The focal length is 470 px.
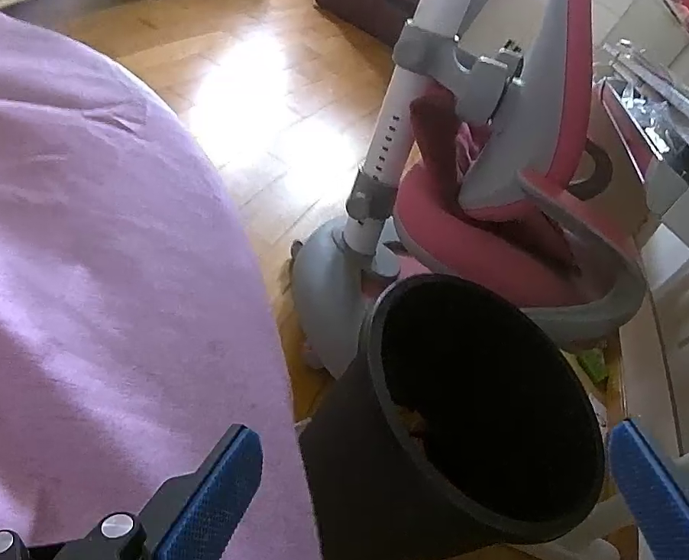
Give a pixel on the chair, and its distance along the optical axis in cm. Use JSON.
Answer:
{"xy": [508, 218], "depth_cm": 62.4}

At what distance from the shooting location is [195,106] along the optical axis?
133.2cm

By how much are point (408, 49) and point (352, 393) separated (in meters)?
0.537

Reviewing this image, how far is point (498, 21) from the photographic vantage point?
7.307 feet

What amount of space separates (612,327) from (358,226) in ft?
1.707

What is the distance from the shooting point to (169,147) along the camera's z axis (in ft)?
0.806

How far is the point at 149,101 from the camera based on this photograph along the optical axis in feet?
0.870

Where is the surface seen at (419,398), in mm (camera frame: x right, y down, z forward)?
(98, 158, 606)

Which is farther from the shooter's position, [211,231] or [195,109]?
[195,109]

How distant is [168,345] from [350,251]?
79.0 centimetres

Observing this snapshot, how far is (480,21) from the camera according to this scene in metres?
2.339

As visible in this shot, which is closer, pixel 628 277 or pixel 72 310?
pixel 72 310

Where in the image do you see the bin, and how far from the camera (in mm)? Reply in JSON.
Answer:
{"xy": [485, 425], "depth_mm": 570}

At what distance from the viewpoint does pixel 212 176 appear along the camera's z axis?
9.74 inches

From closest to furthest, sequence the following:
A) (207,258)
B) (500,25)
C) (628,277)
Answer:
(207,258), (628,277), (500,25)

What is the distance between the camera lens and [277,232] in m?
1.138

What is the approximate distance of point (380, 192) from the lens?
833mm

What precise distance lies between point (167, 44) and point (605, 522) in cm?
192.4

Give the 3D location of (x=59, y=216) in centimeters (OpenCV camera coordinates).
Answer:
(-13.4, -3.0, 18.7)
